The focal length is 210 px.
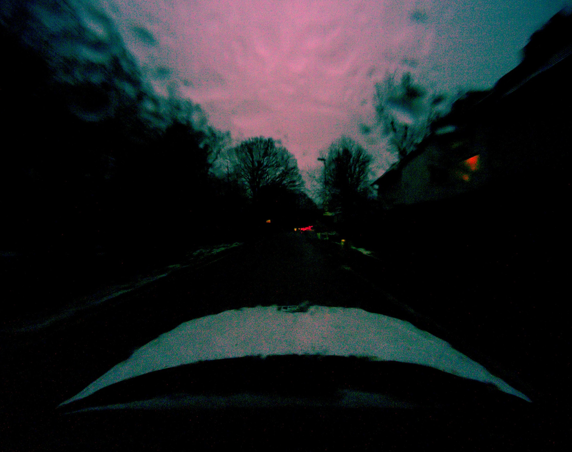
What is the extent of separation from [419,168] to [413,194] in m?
1.68

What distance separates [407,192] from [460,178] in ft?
9.88

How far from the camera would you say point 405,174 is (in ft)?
43.9

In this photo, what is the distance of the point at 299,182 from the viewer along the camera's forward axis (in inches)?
1610

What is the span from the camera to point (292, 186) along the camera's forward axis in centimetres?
3645

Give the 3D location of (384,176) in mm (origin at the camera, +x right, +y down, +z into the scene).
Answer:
(6580, -3306, 14840)

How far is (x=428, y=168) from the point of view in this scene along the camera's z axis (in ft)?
43.9

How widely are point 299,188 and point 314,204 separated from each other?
897 inches

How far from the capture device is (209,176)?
1607 centimetres

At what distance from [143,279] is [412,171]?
1473 cm

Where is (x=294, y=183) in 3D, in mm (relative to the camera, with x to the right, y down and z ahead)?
(675, -6899, 36394)

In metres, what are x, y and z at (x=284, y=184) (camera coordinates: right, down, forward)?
(-1.01, -6.91, 37.13)

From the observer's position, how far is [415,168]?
13385 mm

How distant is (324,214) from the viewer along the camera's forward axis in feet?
65.8

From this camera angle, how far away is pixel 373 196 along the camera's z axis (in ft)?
80.1

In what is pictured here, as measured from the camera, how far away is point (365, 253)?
10476 mm

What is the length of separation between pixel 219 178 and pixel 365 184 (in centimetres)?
1556
